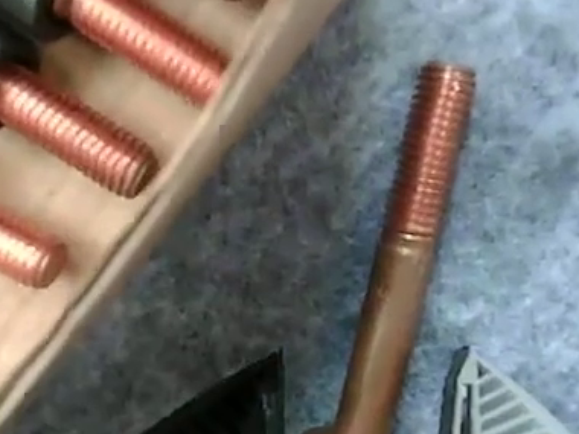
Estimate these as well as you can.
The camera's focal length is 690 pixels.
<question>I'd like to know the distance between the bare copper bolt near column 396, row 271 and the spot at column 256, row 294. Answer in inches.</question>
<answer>0.9 in.</answer>
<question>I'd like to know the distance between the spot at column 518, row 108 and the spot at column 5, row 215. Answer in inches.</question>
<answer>3.1 in.</answer>
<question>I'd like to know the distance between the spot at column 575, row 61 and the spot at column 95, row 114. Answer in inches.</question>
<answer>2.7 in.</answer>
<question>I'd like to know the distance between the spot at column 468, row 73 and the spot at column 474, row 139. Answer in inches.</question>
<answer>0.4 in.</answer>
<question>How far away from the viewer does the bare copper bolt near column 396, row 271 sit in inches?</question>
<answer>4.1 in.</answer>
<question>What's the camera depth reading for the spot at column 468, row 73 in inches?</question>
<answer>3.9 in.</answer>
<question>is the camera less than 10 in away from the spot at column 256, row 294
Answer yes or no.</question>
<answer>Yes.</answer>
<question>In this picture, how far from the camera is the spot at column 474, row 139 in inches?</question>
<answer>4.0 in.</answer>
